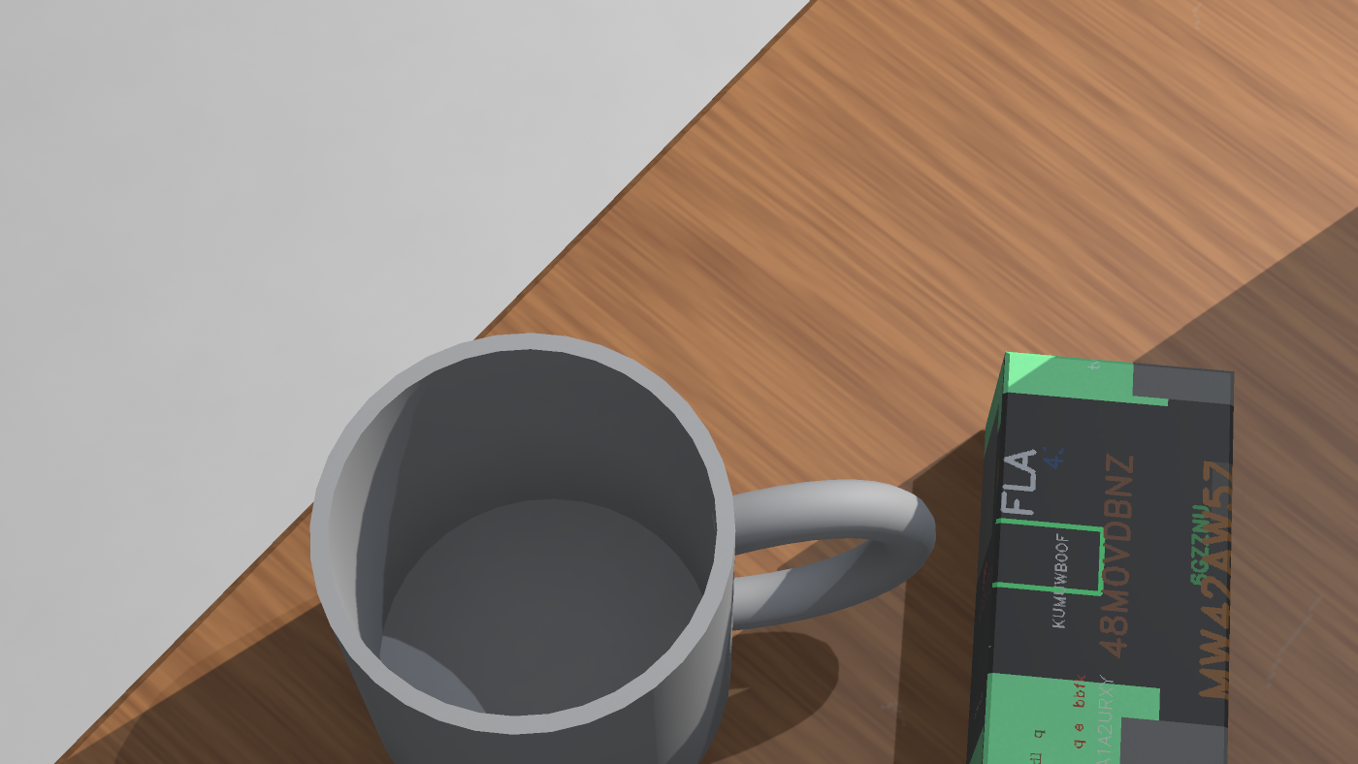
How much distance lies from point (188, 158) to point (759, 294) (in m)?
1.079

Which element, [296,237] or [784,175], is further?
[296,237]

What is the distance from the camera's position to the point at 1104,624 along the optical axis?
1.488ft

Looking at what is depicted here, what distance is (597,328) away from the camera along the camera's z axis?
0.519 metres

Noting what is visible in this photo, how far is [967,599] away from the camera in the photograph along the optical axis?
495 millimetres

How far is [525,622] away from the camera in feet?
1.608

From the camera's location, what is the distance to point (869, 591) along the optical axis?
0.467 metres

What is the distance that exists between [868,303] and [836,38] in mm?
62

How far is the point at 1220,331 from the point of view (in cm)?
51.7

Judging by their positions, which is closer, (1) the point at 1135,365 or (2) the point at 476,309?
(1) the point at 1135,365

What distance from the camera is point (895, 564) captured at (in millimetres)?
456

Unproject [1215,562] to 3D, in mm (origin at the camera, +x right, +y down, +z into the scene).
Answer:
(96, 32, 458)

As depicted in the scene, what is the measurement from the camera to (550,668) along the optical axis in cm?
48.7

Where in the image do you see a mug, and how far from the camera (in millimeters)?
(565,557), 495 millimeters

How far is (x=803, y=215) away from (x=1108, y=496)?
0.099 meters

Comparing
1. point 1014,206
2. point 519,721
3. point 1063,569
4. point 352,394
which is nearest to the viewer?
point 519,721

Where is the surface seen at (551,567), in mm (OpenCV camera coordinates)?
(-25, 36, 494)

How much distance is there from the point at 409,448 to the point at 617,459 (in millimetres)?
41
